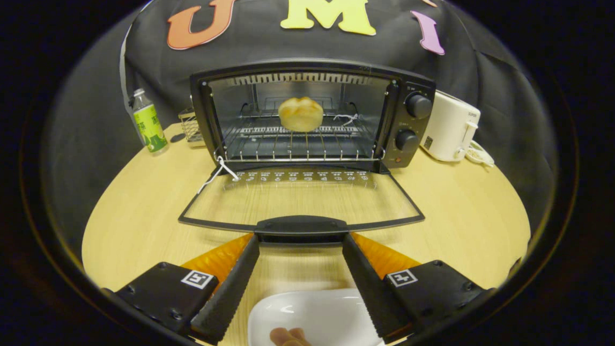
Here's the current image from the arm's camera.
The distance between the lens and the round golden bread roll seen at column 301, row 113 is 226 mm.
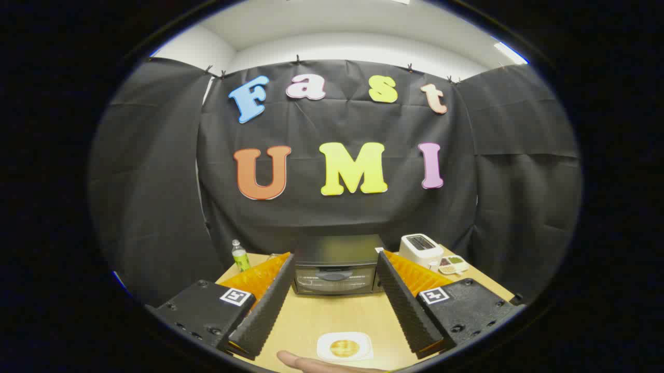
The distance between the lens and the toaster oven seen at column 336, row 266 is 444 mm.
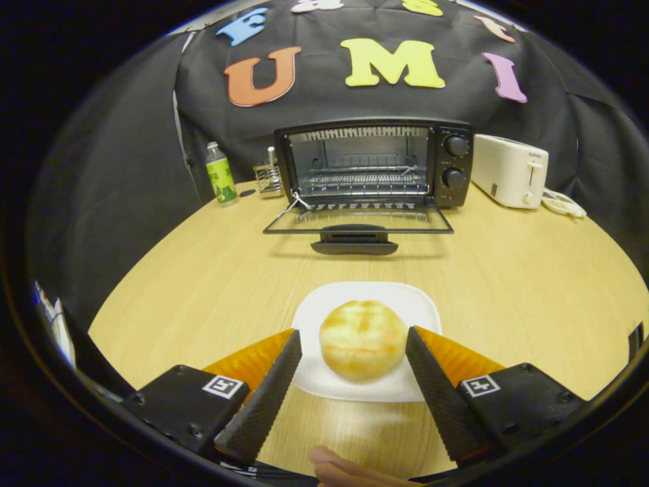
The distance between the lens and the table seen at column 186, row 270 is 324 mm.
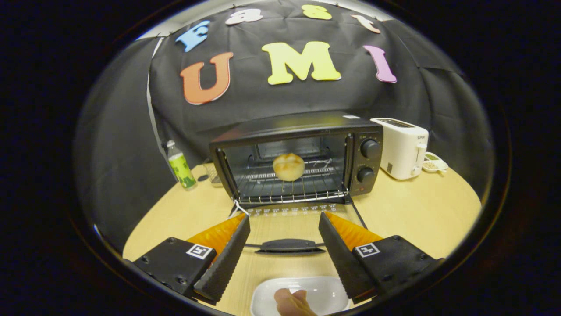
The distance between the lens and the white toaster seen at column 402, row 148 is 266 mm.
